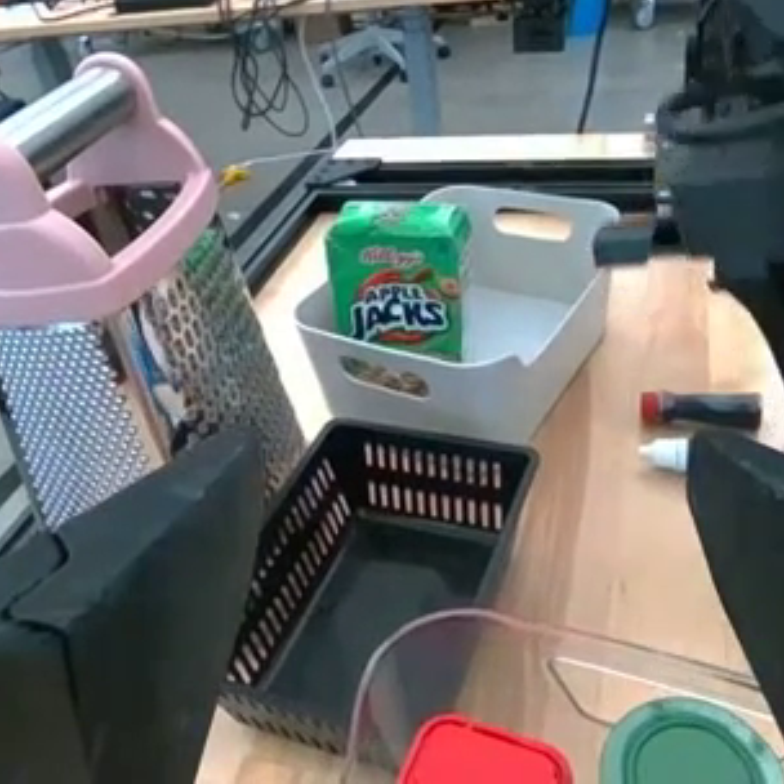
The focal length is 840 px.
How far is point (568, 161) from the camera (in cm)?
77.4
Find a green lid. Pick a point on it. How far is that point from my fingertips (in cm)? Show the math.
Where the fingertips would meet: pixel (484, 473), depth ≈ 11.0 cm
Green lid: pixel (676, 744), depth ≈ 21.6 cm
Ahead = object depth - fingertip depth = 21.6 - 11.0 = 10.6 cm
Right of the fingertips ≈ 6.0 cm
Down from the fingertips ≈ 8.9 cm
Straight-line distance = √(ahead² + right² + down²) = √(10.6² + 6.0² + 8.9²) = 15.1 cm
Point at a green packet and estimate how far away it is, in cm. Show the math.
Location: (395, 243)
Opposite edges: (329, 274), (465, 283)
Size in pixels = √((465 - 329)² + (283 - 274)²) = 136 px
True size ≈ 7.8 cm
Depth = focal length · true size / size in pixels = 840 · 7.8 / 136 = 48.2 cm
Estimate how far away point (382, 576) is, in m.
0.410
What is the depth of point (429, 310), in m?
0.466
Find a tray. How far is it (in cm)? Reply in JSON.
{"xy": [535, 310], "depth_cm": 60.0}
